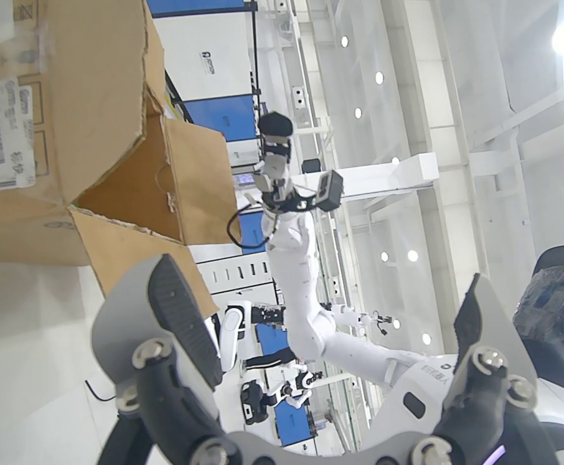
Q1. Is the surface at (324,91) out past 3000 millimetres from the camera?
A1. yes

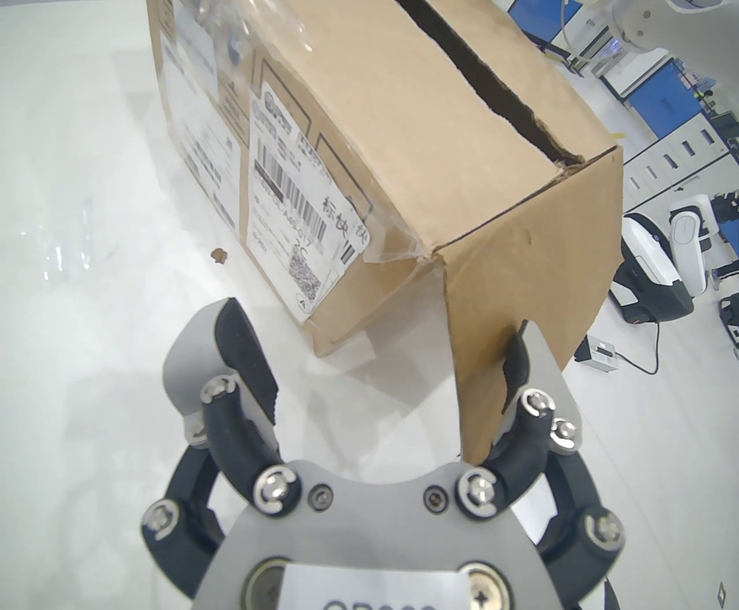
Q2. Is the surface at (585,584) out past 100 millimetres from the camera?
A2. no

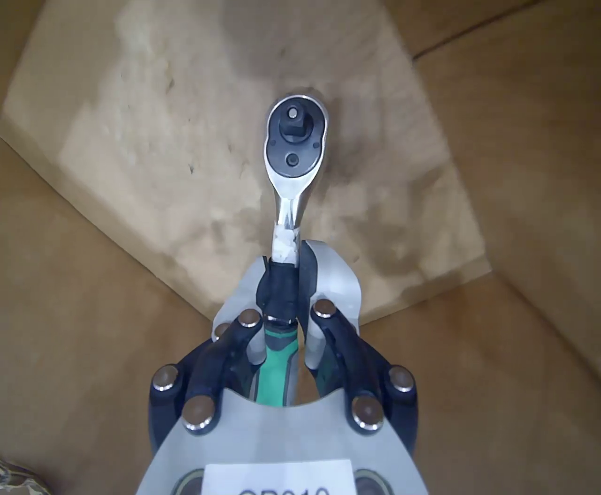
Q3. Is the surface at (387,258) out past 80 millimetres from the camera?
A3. yes

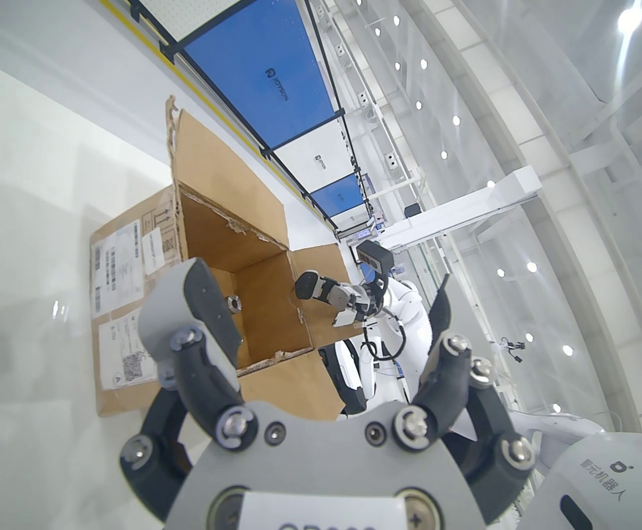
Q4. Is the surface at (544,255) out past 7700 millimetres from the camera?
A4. no

